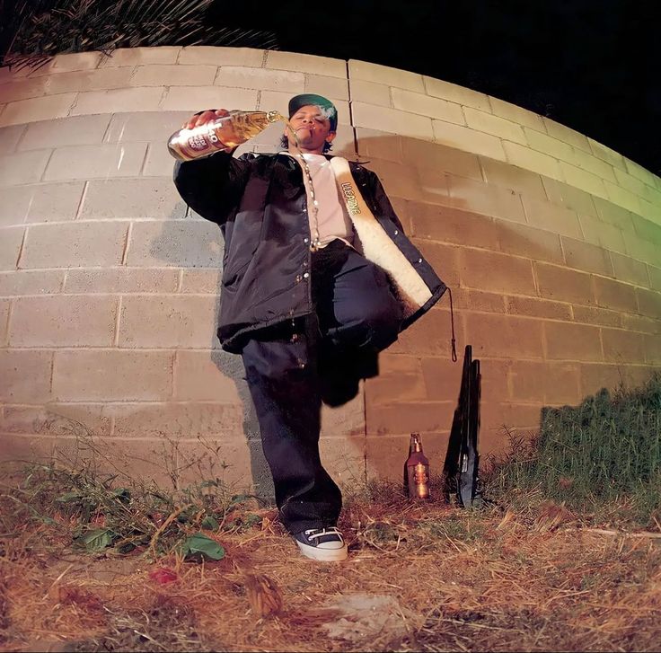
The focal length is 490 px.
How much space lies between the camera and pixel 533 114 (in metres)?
3.49

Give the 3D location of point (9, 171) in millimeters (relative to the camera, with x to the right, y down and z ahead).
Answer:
(-1785, -864, 2699)

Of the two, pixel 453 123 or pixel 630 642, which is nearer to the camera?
pixel 630 642

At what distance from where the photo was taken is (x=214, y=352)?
2.40 meters

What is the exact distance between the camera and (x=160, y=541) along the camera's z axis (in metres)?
1.86

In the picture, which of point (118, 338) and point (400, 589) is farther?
point (118, 338)

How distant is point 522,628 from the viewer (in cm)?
129

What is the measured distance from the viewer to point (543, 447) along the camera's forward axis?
103 inches

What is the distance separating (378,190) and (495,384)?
1256mm

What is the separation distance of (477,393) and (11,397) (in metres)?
2.36

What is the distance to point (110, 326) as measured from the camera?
7.86ft

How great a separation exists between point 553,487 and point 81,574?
202 centimetres

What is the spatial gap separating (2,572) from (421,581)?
136cm

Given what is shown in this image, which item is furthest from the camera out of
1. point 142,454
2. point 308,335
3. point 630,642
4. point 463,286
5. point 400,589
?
point 463,286

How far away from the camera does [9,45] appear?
2979 mm

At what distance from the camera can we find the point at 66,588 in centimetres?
150

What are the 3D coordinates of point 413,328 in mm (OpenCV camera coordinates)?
(446, 10, 2605)

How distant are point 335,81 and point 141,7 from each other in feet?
4.48

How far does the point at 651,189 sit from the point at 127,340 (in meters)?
4.19

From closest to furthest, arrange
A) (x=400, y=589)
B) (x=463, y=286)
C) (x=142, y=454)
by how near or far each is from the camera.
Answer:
(x=400, y=589), (x=142, y=454), (x=463, y=286)

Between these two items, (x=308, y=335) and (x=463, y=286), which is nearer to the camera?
(x=308, y=335)

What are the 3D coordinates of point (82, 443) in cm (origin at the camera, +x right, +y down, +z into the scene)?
(-119, 56, 232)

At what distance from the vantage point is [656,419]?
2.65 m
